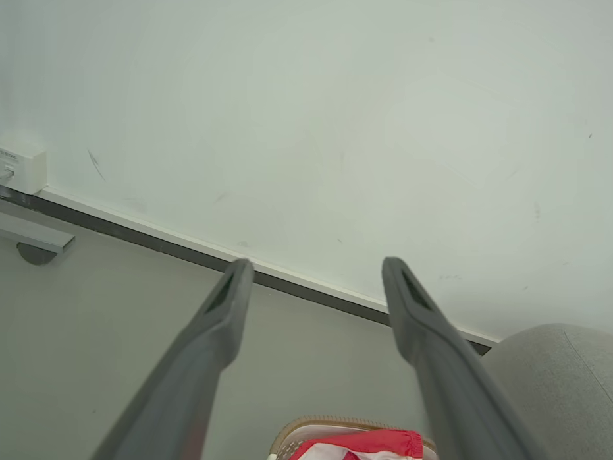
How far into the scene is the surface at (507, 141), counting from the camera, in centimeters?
61.0 cm
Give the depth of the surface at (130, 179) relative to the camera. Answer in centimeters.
69.8 cm
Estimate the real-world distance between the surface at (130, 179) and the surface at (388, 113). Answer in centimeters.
55.1 cm
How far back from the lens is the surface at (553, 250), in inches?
28.7 in
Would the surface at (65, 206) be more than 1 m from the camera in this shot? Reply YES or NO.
NO
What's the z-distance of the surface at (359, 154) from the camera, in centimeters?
64.2 cm
